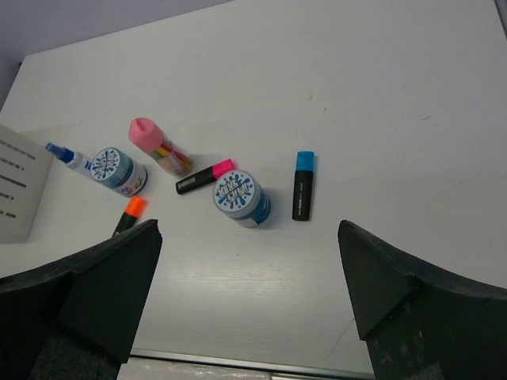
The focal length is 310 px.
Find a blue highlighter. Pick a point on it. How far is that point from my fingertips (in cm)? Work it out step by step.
Where the fingertips would meet: pixel (248, 227), depth ≈ 14.9 cm
Blue highlighter: pixel (303, 186), depth ≈ 44.7 cm
Forward = object depth − fingertip depth = 44.7 − 14.9 = 29.8 cm
Right of the fingertips ≈ 6.8 cm
Down from the fingertips ≈ -2.1 cm
Straight-line distance = √(forward² + right² + down²) = √(29.8² + 6.8² + (-2.1)²) = 30.6 cm
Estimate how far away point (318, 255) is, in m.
0.419
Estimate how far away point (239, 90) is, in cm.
57.4
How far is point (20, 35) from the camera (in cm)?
81.1
